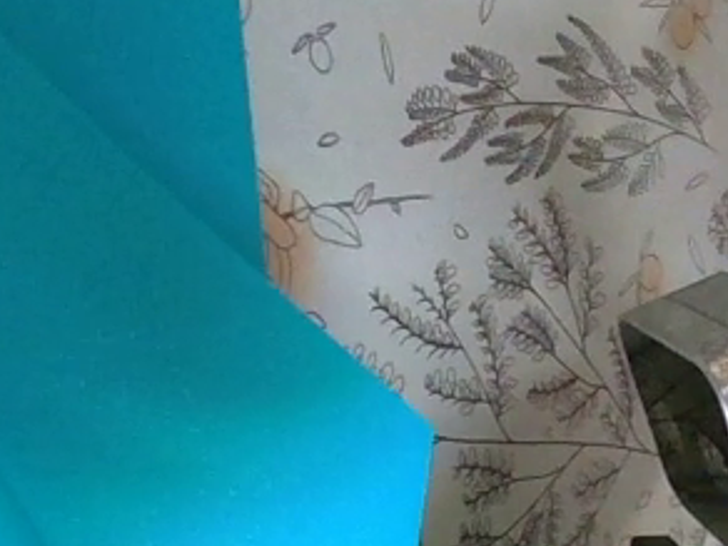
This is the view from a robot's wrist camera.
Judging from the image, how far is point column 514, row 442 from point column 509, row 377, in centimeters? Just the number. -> 1.4
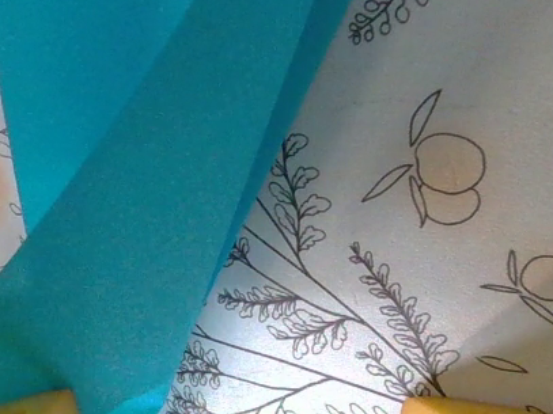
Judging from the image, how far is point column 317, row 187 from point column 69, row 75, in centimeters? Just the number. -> 4.8
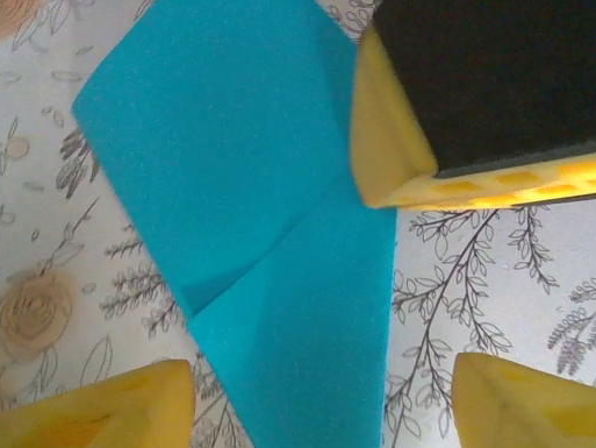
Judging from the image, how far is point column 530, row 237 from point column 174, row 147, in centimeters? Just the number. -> 12.7
